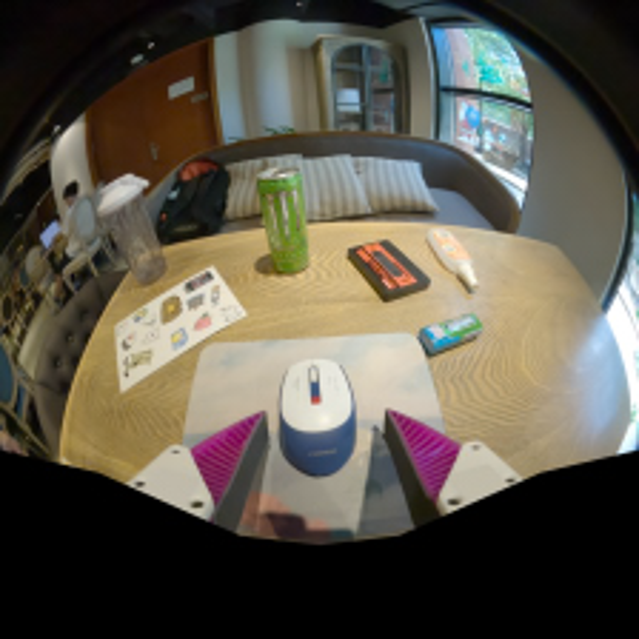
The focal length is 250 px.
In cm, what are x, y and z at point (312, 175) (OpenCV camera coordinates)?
(-3.5, -65.5, 100.9)

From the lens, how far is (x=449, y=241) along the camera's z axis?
382 mm

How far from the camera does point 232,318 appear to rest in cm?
32.0

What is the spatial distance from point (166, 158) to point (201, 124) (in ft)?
1.907

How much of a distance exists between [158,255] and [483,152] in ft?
6.916

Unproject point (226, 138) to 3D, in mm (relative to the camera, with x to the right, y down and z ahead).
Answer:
(-1012, -1960, 2028)

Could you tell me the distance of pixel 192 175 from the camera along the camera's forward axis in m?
1.120

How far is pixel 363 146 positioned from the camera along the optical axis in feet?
3.590

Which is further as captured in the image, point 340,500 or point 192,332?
point 192,332

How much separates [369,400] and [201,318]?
0.248 m

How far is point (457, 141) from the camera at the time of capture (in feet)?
4.748

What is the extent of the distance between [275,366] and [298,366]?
1.94 inches

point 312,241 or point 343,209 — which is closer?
point 312,241

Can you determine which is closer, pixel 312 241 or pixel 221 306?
pixel 221 306

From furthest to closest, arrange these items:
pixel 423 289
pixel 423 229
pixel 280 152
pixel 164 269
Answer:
1. pixel 280 152
2. pixel 423 229
3. pixel 164 269
4. pixel 423 289

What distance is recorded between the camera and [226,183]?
44.16 inches

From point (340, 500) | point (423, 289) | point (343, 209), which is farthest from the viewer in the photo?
point (343, 209)

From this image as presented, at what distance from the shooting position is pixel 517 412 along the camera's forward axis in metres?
0.198

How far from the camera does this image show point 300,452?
176 millimetres

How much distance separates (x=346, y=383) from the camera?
20.6cm

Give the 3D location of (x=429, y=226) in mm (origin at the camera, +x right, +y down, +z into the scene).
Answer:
(229, -193, 463)

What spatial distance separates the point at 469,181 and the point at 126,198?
1.438 metres

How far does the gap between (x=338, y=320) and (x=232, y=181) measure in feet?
4.005
